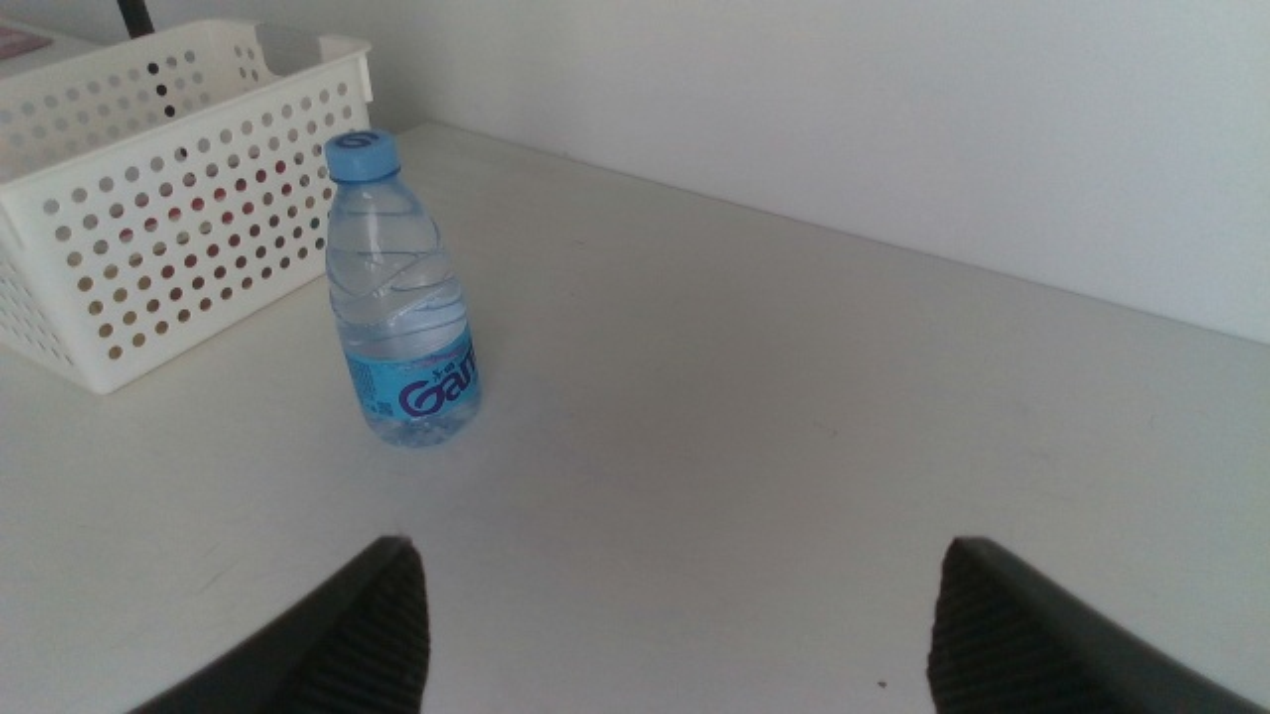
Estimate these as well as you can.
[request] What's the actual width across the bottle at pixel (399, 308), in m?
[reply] Around 0.06 metres across.
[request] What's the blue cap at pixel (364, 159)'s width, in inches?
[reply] 1 inch or so.
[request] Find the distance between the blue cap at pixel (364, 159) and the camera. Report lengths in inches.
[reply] It's roughly 16 inches from the lens.
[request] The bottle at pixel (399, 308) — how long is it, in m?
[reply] About 0.17 metres.
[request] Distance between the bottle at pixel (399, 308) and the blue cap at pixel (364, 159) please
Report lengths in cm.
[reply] It's about 7 centimetres.
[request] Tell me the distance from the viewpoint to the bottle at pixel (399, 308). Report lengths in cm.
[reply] About 43 centimetres.
